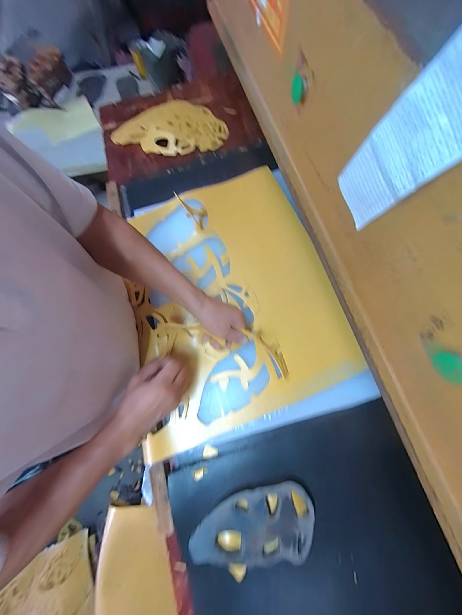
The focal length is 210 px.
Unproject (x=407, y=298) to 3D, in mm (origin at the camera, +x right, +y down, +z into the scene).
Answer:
(262, -14, 312)

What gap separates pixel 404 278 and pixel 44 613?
6.207ft

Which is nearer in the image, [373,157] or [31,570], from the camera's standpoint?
[373,157]

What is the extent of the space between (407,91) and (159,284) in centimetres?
39.1

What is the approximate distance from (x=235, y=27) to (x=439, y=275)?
0.85 m

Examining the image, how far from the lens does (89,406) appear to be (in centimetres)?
29.1

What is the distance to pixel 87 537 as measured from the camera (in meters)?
1.03

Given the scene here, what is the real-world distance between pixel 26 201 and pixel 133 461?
1.42 metres

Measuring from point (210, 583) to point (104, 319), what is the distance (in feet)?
1.72

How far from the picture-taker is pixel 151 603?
2.808 ft

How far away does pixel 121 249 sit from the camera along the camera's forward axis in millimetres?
338

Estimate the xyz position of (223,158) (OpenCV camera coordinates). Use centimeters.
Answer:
(-2.5, -45.9, 65.0)

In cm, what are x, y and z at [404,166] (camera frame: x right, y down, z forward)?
(20.2, -16.5, 24.6)

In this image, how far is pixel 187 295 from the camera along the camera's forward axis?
38.0 centimetres

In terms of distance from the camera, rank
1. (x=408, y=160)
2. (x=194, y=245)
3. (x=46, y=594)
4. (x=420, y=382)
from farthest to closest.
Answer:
(x=46, y=594) → (x=194, y=245) → (x=420, y=382) → (x=408, y=160)

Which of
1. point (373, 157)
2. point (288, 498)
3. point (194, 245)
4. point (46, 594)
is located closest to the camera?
point (373, 157)

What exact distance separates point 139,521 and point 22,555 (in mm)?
1082

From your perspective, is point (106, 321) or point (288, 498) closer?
point (106, 321)

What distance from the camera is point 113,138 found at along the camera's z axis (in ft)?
2.27

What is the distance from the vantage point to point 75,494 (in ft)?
0.92

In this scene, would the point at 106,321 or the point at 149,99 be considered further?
the point at 149,99

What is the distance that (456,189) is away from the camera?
0.21 m

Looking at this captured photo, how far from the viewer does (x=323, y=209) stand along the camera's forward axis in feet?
1.49
